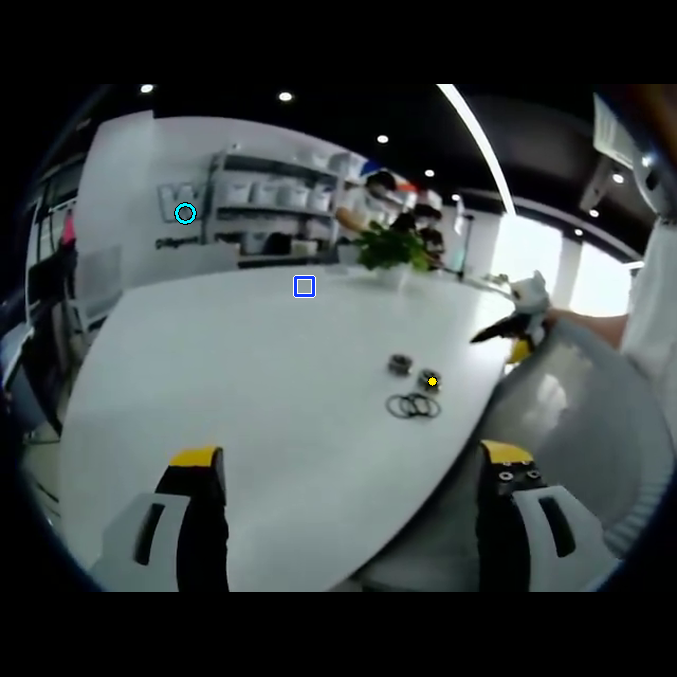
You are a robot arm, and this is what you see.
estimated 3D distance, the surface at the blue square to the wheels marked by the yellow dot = 646 mm
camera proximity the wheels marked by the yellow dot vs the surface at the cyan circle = the wheels marked by the yellow dot
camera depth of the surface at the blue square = 828 mm
